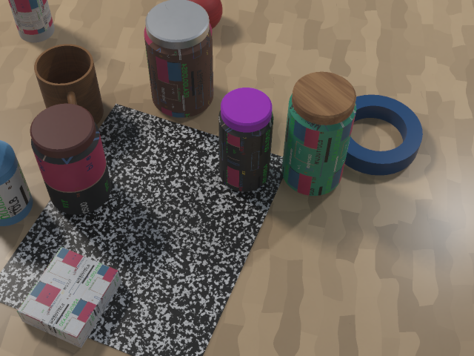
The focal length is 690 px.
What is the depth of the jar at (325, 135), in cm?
77.6
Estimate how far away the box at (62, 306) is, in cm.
72.2
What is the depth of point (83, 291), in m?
0.737
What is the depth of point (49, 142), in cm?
73.3
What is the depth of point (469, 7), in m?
1.060
